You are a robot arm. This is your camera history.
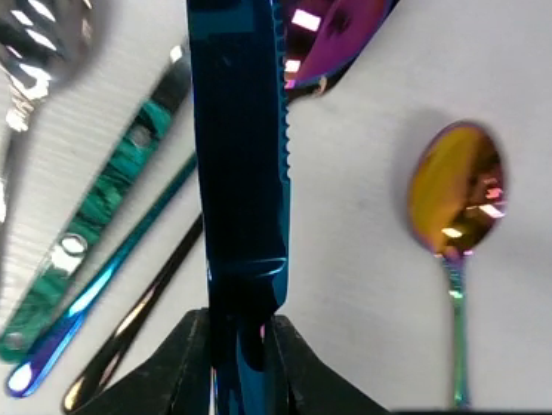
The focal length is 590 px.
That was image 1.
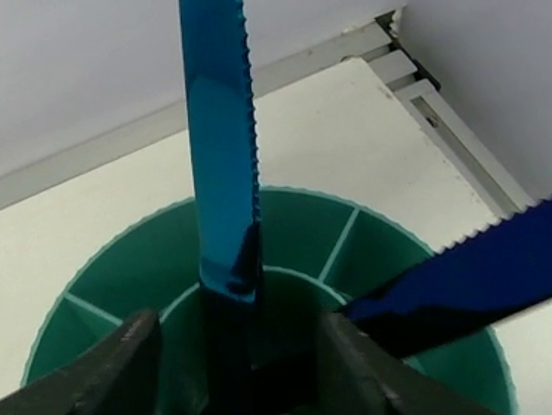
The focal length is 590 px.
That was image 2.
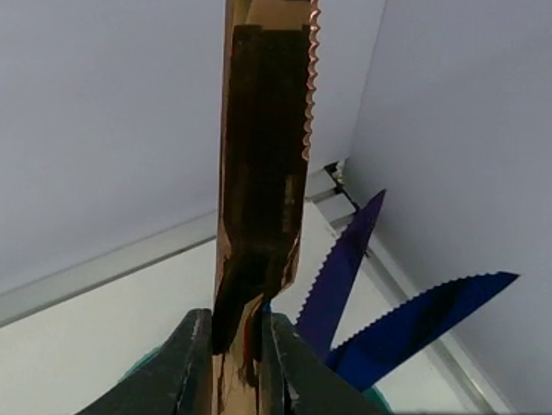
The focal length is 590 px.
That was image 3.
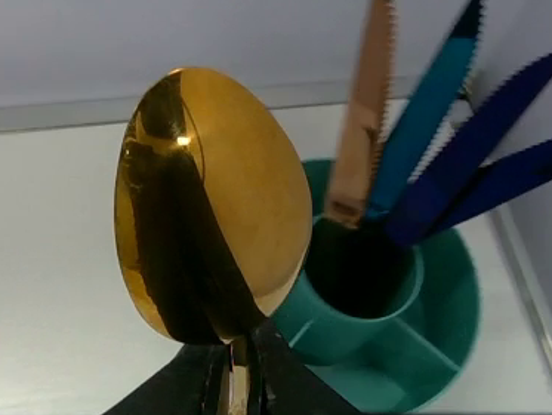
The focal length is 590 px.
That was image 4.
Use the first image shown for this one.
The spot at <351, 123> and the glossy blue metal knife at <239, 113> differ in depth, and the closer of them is the glossy blue metal knife at <239, 113>.
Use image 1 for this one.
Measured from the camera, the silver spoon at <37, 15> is 174 mm away.
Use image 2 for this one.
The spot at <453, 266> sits 124 mm from the camera.
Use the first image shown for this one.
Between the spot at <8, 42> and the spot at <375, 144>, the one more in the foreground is the spot at <8, 42>.
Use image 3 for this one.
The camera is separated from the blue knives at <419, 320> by 202 mm.
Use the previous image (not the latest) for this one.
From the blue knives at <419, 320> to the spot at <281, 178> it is 107 mm.
